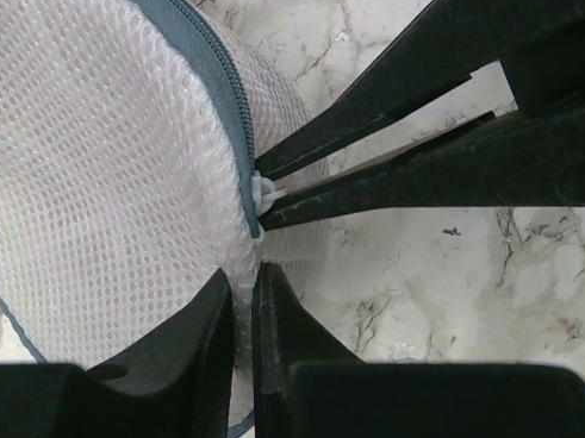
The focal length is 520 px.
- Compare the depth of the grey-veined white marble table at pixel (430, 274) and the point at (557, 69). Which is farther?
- the grey-veined white marble table at pixel (430, 274)
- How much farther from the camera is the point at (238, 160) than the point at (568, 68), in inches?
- approx. 1.3 inches
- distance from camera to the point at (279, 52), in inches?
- approx. 10.4 inches
